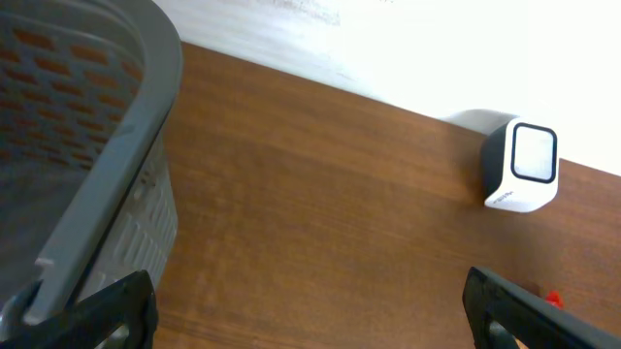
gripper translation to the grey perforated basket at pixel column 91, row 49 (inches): left: 6.0, then up: 2.2, then forward: 6.4
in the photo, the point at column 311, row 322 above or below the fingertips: below
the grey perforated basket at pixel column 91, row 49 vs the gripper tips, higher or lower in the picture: higher
